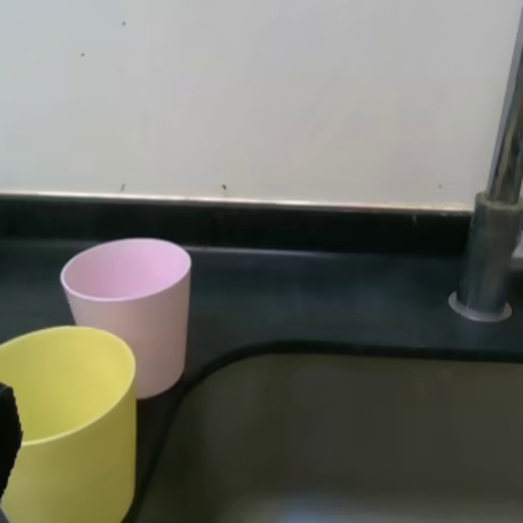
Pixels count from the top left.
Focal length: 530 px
Horizontally, the tap is offset from the gripper to the right.
Along where the gripper points, the separation between its tips and the tap is 12.1 inches.
The z-distance from the camera to the pink cup is 11.6 inches.
Aligning the TCP with the pink cup requires a shift to the left.
